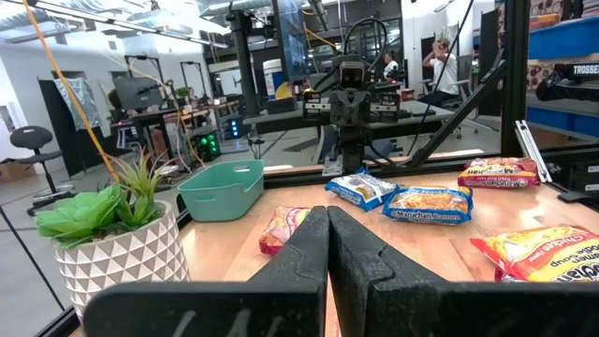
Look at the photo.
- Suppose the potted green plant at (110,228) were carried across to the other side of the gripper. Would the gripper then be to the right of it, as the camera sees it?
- no
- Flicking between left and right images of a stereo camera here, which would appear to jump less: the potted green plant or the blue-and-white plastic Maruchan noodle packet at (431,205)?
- the blue-and-white plastic Maruchan noodle packet
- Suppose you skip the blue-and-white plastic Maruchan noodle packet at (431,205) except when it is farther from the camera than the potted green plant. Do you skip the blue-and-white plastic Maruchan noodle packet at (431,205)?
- no
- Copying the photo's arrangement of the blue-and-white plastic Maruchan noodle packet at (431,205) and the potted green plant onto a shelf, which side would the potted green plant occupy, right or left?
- left
